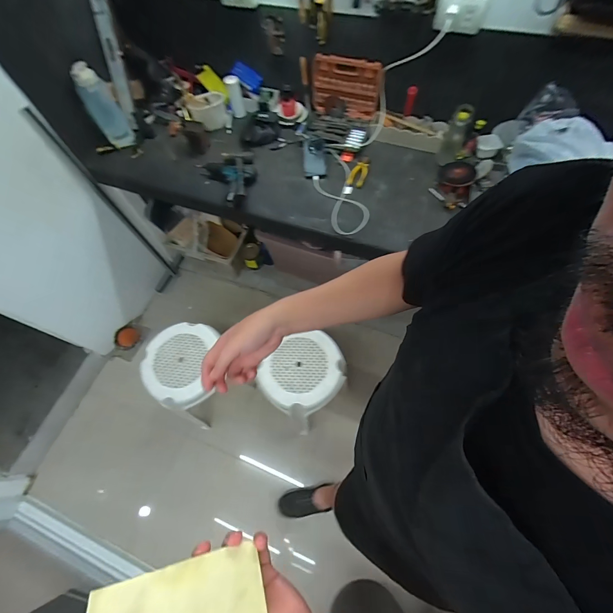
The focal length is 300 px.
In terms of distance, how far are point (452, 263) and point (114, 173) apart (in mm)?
1337

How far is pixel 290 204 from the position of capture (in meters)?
1.034

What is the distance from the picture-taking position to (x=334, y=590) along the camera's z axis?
4.021 feet

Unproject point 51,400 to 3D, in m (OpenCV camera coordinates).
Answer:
(-1.245, 0.458, 1.465)

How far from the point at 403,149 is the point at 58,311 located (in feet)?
5.240

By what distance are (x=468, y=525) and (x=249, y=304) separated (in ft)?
5.219

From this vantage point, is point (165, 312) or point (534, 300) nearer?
point (534, 300)

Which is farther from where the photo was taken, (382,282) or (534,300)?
(382,282)

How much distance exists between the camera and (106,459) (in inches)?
60.25

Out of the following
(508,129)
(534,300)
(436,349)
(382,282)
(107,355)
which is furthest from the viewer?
(107,355)

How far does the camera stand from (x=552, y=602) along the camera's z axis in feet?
0.561

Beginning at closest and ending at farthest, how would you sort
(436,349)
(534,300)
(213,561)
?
(534,300), (436,349), (213,561)

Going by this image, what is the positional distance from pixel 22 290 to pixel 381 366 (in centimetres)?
158.1

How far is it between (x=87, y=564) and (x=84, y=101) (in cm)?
179.6

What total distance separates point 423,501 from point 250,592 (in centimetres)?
22.4

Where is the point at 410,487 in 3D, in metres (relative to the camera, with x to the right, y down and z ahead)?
(0.099, 0.171, 0.284)

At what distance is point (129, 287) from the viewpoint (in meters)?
1.625

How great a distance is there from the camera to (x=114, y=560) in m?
1.220

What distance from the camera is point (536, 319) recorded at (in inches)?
8.42

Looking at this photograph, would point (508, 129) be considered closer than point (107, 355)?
Yes

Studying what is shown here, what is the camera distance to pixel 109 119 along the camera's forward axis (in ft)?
3.878

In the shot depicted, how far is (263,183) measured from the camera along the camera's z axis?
1.061 metres

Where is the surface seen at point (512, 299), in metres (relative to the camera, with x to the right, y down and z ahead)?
(0.159, -0.006, 0.232)
